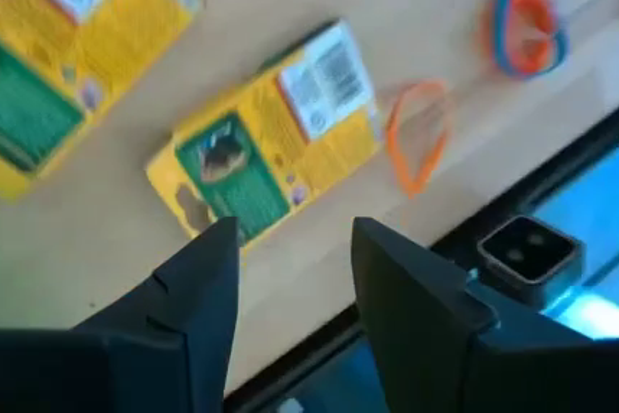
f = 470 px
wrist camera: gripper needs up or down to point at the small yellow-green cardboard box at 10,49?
up

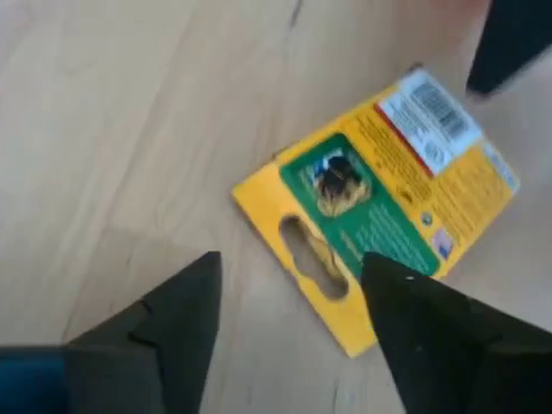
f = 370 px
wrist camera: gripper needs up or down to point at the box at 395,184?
up

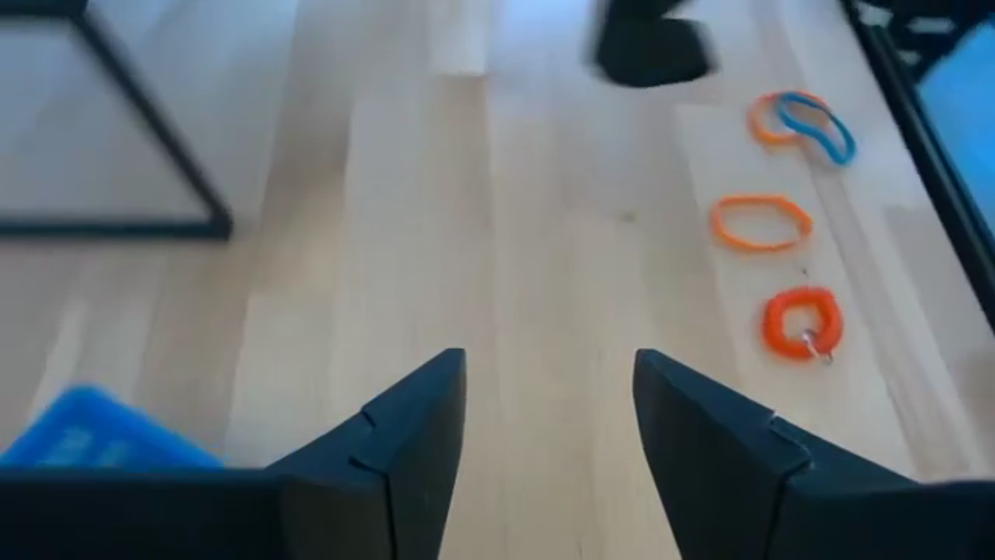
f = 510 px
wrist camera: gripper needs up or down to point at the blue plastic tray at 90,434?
down

